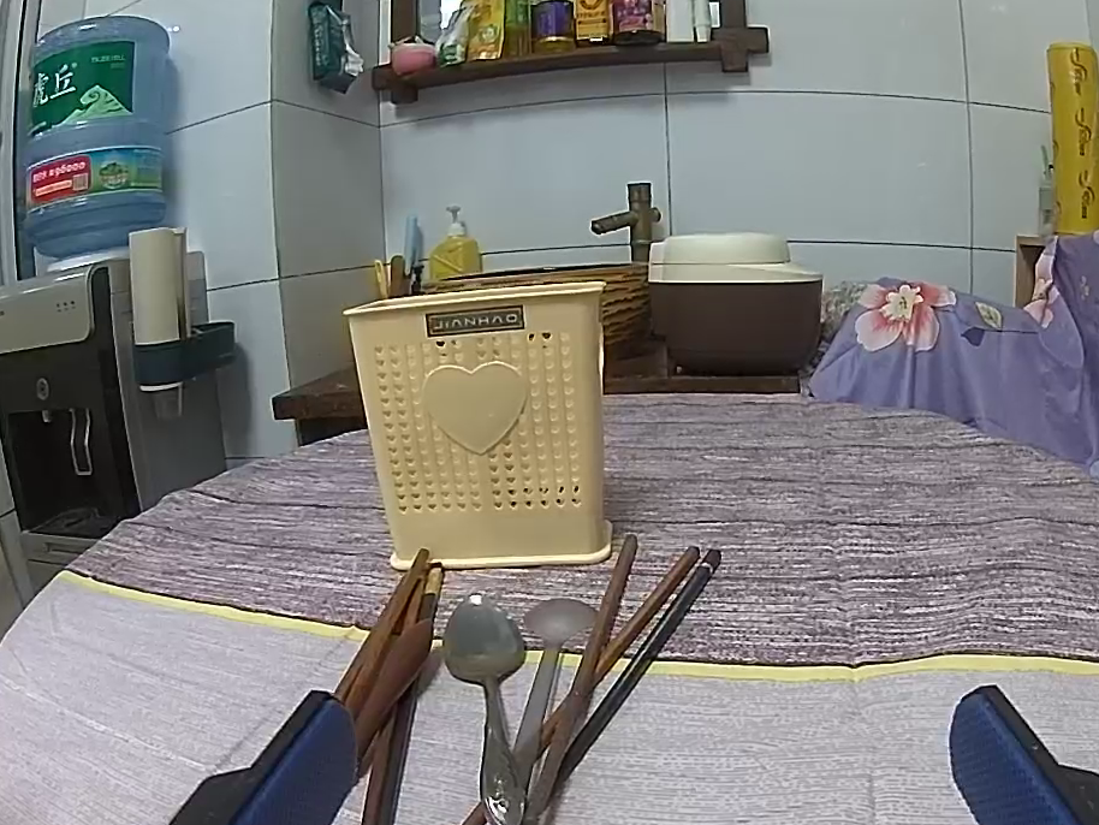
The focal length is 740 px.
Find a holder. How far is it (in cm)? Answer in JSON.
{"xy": [486, 428], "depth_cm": 39.6}
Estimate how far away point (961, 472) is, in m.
0.536
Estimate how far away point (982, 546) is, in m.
0.400
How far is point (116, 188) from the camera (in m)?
0.841
